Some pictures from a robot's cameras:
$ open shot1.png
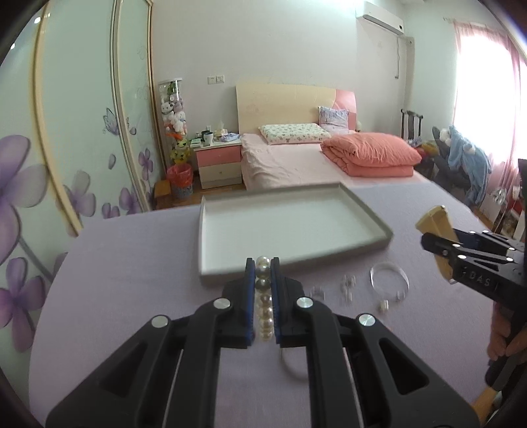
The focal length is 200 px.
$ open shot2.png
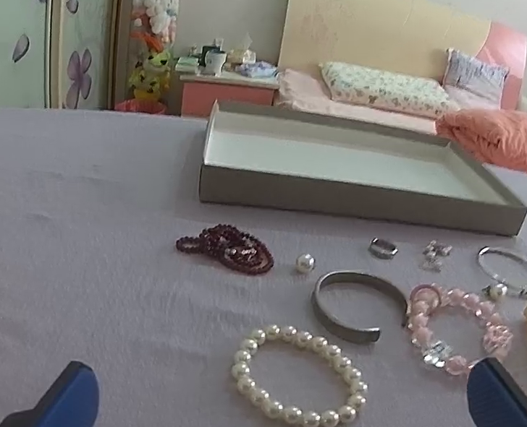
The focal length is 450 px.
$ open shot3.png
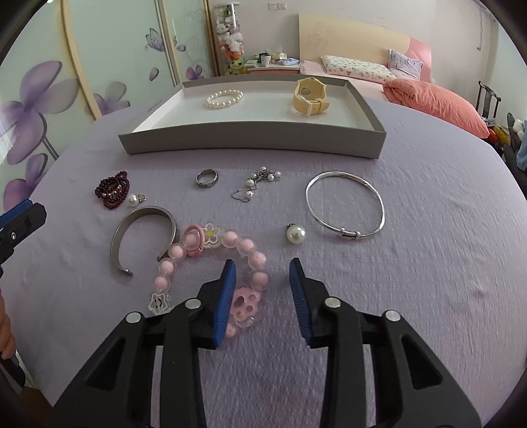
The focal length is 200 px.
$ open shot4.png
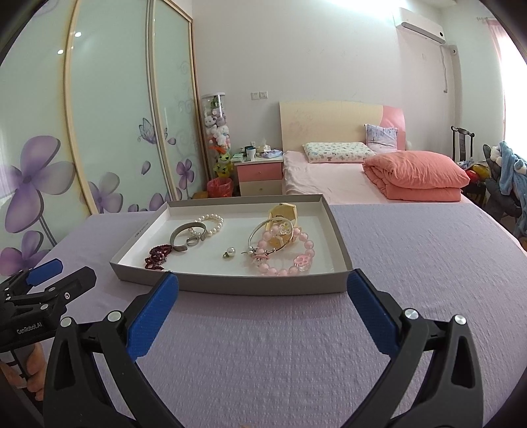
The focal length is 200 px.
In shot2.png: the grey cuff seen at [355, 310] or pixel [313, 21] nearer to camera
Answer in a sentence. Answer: Between the grey cuff seen at [355, 310] and pixel [313, 21], the lens is nearest to the grey cuff seen at [355, 310].
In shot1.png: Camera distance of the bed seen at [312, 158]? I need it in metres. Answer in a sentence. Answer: The bed seen at [312, 158] lies at roughly 1.54 metres from the camera.
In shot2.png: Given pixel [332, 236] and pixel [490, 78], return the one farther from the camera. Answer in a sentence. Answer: Comparing how far pixel [332, 236] and pixel [490, 78] are from the camera, the farther is pixel [490, 78].
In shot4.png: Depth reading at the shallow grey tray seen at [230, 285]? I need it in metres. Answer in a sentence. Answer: The shallow grey tray seen at [230, 285] is at a depth of 0.21 metres.
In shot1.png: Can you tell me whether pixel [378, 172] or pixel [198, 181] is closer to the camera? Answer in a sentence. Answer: Of pixel [378, 172] and pixel [198, 181], the one in front from the camera's view is pixel [378, 172].
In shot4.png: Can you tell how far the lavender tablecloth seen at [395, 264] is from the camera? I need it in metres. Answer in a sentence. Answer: Relative to the camera, the lavender tablecloth seen at [395, 264] sits at a depth of 0.23 metres.
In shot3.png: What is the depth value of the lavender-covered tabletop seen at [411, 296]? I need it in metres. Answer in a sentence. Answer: The depth of the lavender-covered tabletop seen at [411, 296] is 0.11 metres.
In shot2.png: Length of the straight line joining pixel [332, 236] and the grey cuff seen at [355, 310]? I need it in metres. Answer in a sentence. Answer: A string stretched from pixel [332, 236] to the grey cuff seen at [355, 310] would measure 0.09 metres.
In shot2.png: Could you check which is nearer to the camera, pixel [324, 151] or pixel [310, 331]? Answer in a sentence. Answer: Of pixel [324, 151] and pixel [310, 331], the shallower in depth is pixel [310, 331].
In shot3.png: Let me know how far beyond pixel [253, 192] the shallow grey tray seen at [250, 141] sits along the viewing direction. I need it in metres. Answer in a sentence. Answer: Subtracting the depth of pixel [253, 192] from that of the shallow grey tray seen at [250, 141] gives 0.03 metres.
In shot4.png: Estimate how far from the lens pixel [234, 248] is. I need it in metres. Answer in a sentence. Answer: Seen from the camera, pixel [234, 248] lies at a depth of 0.30 metres.
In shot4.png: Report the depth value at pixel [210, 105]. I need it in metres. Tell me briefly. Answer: The photo places pixel [210, 105] at a depth of 1.83 metres.
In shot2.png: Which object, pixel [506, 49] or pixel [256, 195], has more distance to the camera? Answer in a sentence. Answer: Of pixel [506, 49] and pixel [256, 195], the more distant from the viewpoint is pixel [506, 49].
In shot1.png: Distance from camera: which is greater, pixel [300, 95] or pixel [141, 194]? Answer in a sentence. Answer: Out of pixel [300, 95] and pixel [141, 194], the one further from the camera is pixel [300, 95].
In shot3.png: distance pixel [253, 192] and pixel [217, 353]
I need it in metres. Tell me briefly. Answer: Between pixel [253, 192] and pixel [217, 353], the distance is 0.13 metres.
